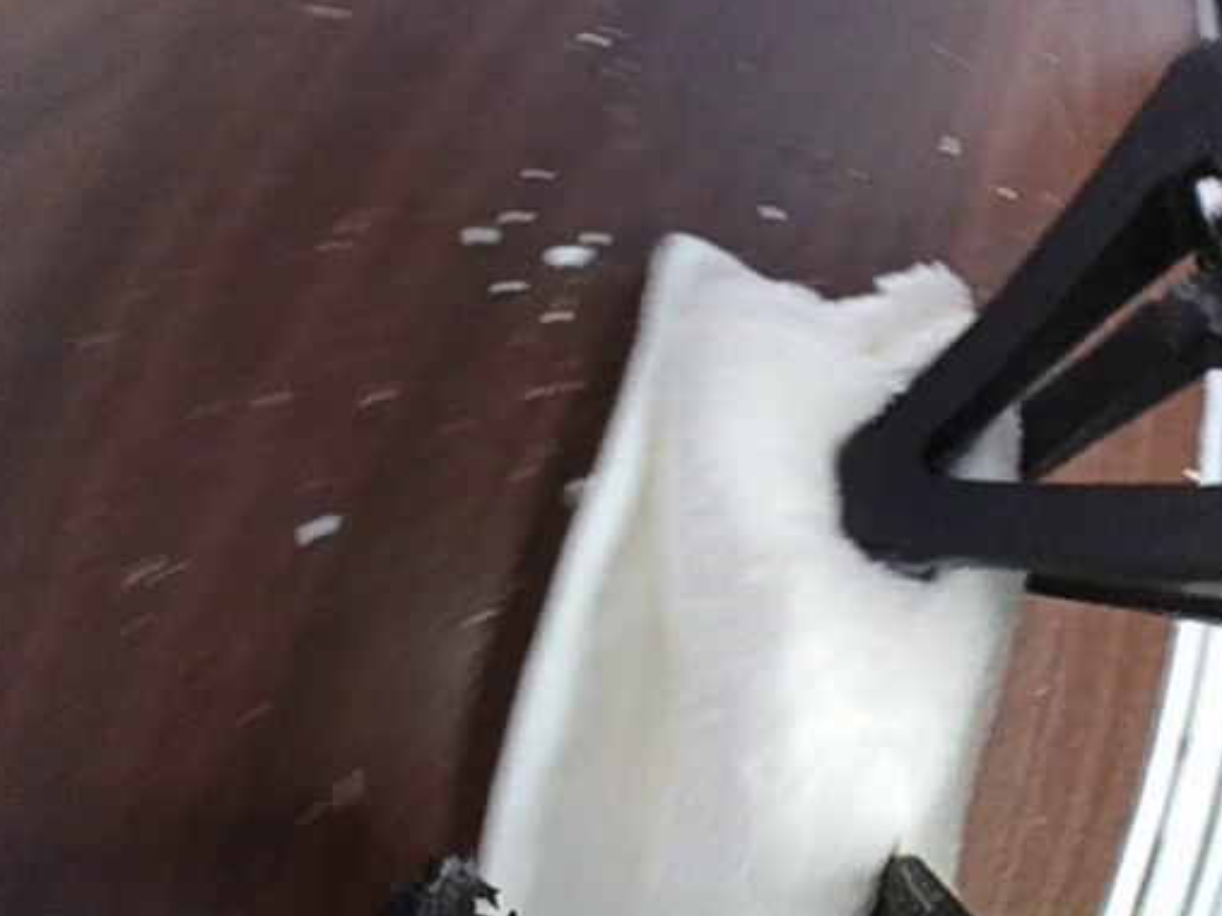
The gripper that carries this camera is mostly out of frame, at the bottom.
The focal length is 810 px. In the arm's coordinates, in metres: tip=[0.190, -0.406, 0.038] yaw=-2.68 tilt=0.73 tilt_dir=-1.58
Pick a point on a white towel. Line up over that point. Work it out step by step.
White towel: pixel (750, 712)
Spot straight below the gripper: (663, 897)
Offset right in the picture ≈ 0.011 m
Offset up in the picture ≈ 0.024 m
Picture right, in the arm's axes = (cos(yaw), sin(yaw)) = (cos(-2.68), sin(-2.68)) = (-0.895, -0.445)
Picture up, in the arm's axes = (-sin(yaw), cos(yaw)) = (0.445, -0.895)
Move = offset right · picture right + offset up · picture up = 0.011 · (-0.895, -0.445) + 0.024 · (0.445, -0.895) = (0.001, -0.026) m
Target = tip + move = (0.190, -0.406) + (0.001, -0.026) = (0.191, -0.432) m
Length of the move = √(0.001² + (-0.026)²) = 0.026 m
Lined up before moving (within 0.02 m)? 0.026 ≥ 0.02, so no
